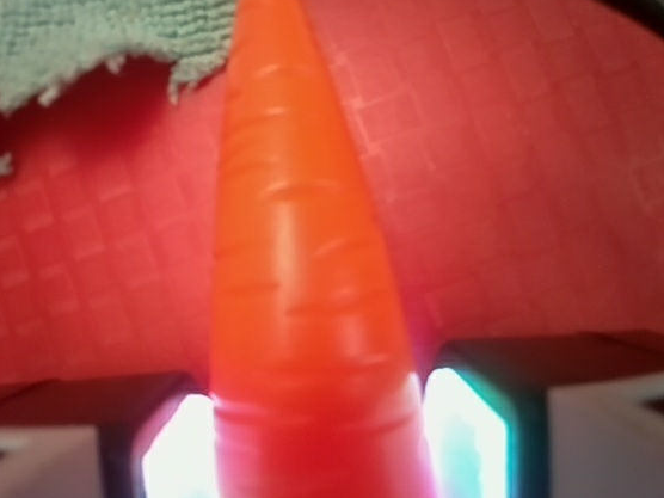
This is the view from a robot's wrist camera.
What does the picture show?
A close-up of an orange carrot, probably a toy, lying on a red textured surface between two gripper fingers, with a pale green cloth at the top left.
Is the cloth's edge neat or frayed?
Frayed
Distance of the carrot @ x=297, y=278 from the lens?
0.048 metres
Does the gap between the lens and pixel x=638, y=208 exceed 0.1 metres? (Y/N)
N
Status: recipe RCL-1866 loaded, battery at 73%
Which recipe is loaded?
RCL-1866
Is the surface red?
Yes, it's red.
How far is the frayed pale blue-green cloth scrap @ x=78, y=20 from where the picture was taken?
0.058 metres
